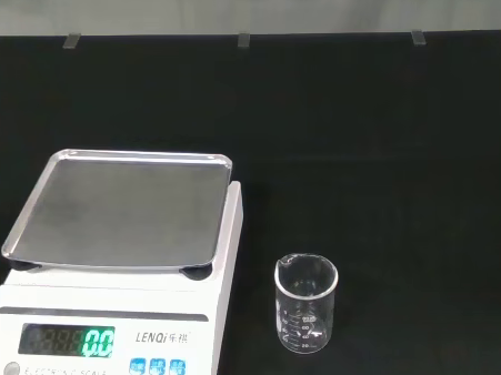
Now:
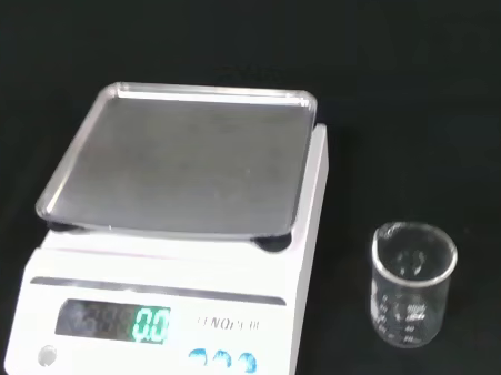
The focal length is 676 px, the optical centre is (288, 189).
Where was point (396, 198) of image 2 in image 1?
[298, 238]
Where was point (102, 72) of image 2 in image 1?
[48, 139]
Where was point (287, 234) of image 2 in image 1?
[208, 265]
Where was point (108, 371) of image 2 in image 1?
out of view
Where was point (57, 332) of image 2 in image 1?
[19, 352]
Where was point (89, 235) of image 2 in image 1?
[44, 273]
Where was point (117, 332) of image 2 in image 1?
[70, 350]
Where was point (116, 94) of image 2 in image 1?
[64, 158]
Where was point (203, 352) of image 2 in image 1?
[142, 361]
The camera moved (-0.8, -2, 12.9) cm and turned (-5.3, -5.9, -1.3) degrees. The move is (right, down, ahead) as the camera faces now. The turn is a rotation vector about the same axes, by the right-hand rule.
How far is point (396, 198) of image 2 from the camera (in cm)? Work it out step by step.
Match in image 1: (298, 238)
Lens distortion: small
Without the rotation = (298, 238) rotated by (5.3, 5.9, 1.3) degrees = (368, 176)
Disparity in x = 368 - 396 = -28 px
Pixels from centre = 368 - 288 = 80 px
Depth = (focal length * move right - pixels from centre * move ahead) / disparity = (676 * (-0.8) - 80 * 12.9) / (-28) = (-540.8 - 1032) / (-28) = -1572.8 / (-28) = 56.2 cm
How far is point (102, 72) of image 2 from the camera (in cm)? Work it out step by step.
Match in image 1: (48, 139)
Lens distortion: small
Without the rotation = (48, 139) rotated by (5.3, 5.9, 1.3) degrees = (124, 73)
Disparity in x = 124 - 102 = 22 px
Pixels from centre = 124 - 288 = -164 px
Depth = (focal length * move right - pixels from centre * move ahead) / disparity = (676 * (-0.8) - (-164) * 12.9) / 22 = (-540.8 - (-2115.6)) / 22 = 1574.8 / 22 = 71.6 cm
